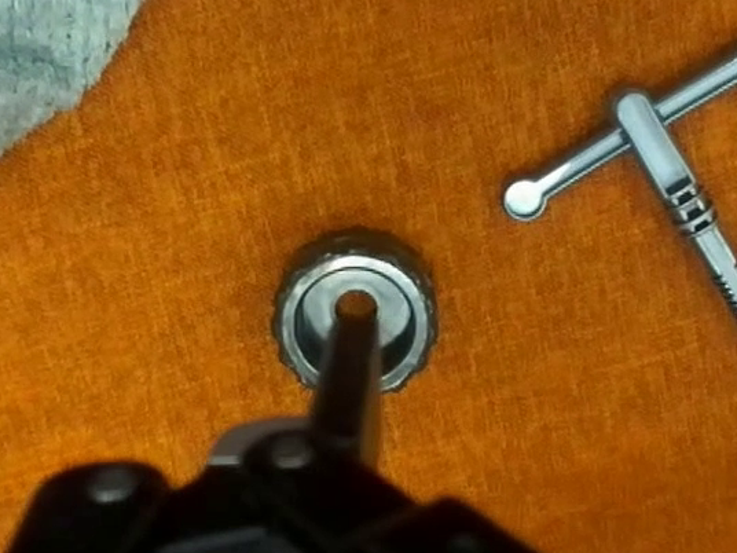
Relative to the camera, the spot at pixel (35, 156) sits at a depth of 0.372m.
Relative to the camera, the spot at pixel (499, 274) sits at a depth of 0.376m.
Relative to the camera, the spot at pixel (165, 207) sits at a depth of 0.375m.
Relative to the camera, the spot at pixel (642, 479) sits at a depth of 0.399m.
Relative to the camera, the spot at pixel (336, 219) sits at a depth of 0.373m.
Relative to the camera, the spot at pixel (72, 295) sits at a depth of 0.386m.
